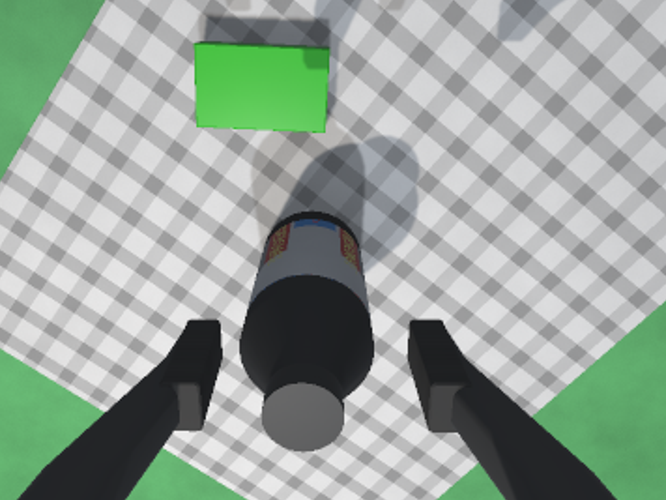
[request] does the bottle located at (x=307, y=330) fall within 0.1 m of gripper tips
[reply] yes
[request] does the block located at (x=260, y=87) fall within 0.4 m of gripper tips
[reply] yes
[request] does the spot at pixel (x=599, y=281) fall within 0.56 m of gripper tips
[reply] yes
